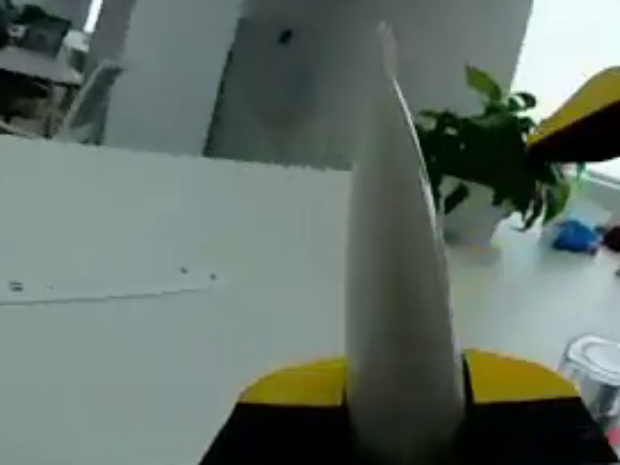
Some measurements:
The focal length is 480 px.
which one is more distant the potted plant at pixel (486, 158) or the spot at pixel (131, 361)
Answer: the potted plant at pixel (486, 158)
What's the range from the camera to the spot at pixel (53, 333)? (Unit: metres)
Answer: 0.357 metres
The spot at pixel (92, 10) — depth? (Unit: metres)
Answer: 5.322 metres
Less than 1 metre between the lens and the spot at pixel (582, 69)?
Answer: no
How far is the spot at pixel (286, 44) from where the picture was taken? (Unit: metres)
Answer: 3.552 metres
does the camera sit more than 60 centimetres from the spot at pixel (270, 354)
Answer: no
